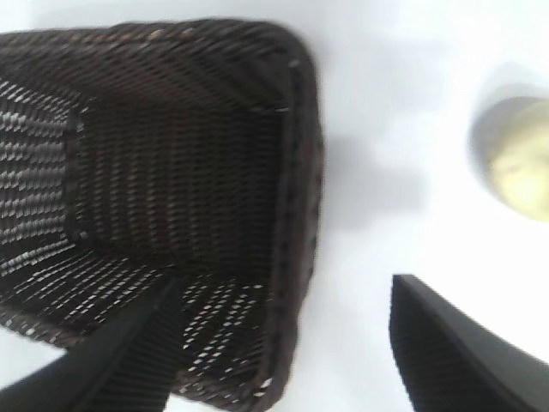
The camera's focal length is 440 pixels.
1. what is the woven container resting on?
a white surface
2. What is the true 3D distance from the surface at column 45, row 184 to the surface at column 491, row 190, in centimeters? A rough figure will do. Digits only.
34
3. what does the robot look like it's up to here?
probably picking or placing something
4. Find the real distance, not the image one, between the surface at column 416, row 192 and the spot at column 516, row 158. I need it in centimeters. A rough figure will do. Digits only.
7
5. Which one is more distant from the lens: the surface at column 416, row 192 or the spot at column 516, row 158?
surface at column 416, row 192
6. How far is the surface at column 418, row 176 from where the picture was taken, in centimeters? A rough figure will do. Digits only.
29
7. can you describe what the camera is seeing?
a dark brown woven basket sits on a white surface, seen from above and looking empty. off to the right there's a blurry, pale yellowish round thing partly cut off by the edge of the photo. two dark gripper fingers poke in from the bottom.
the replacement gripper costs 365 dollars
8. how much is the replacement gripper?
365 dollars
